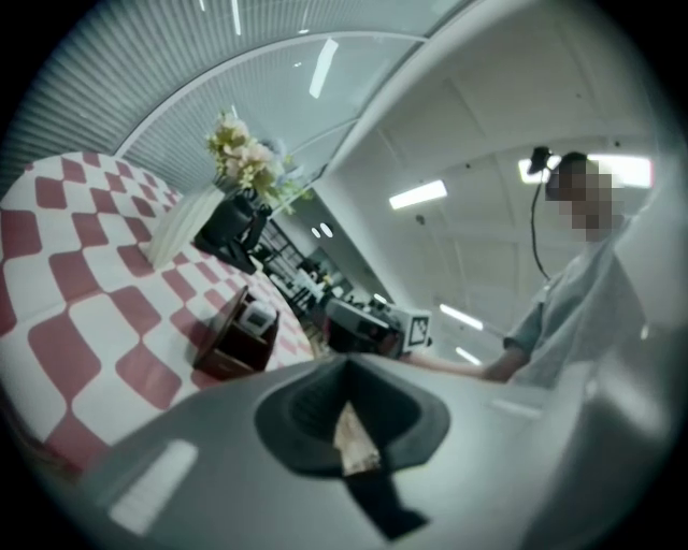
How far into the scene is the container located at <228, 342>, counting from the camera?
About 24.3cm
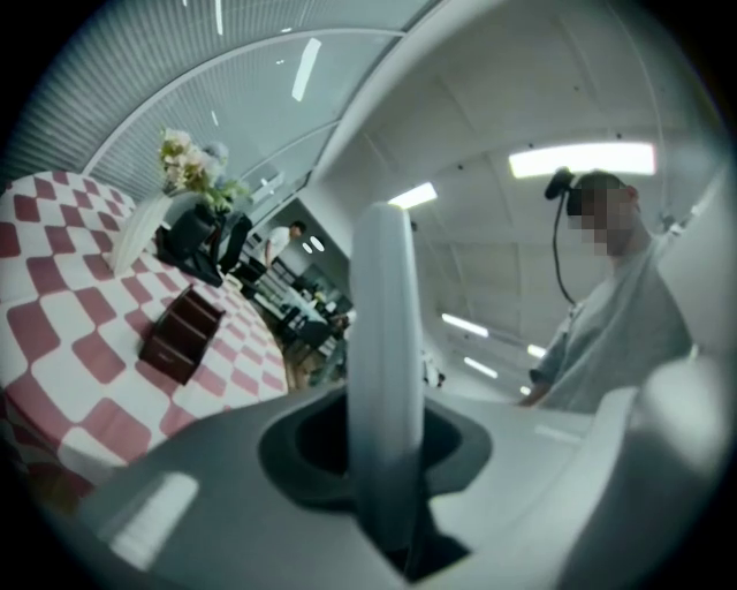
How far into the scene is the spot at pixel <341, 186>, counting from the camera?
About 372.7cm
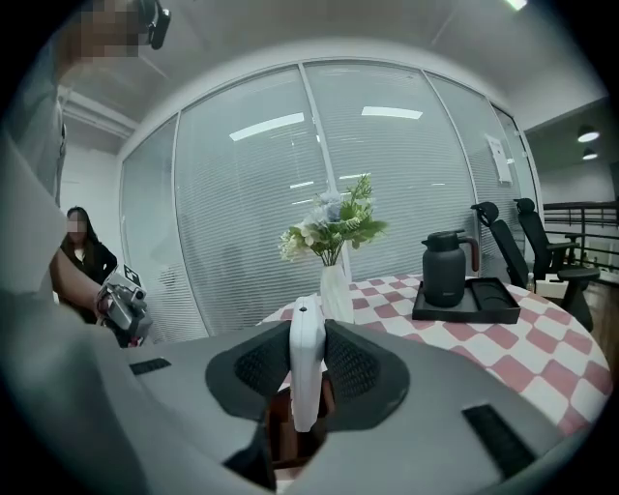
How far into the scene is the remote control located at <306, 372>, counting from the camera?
About 9.2cm
